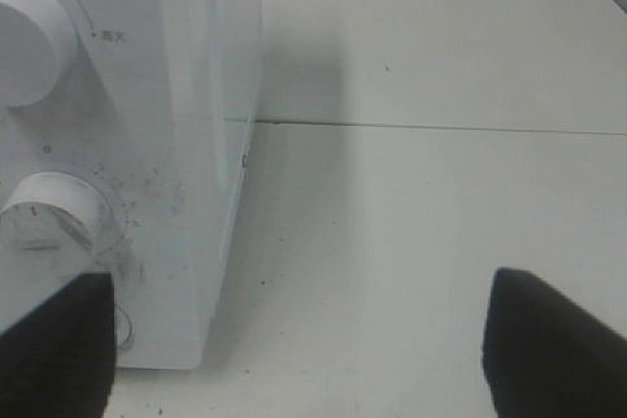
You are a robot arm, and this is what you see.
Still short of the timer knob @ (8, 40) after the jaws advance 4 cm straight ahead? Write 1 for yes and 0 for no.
1
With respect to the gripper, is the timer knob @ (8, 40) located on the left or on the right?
Easy: left.
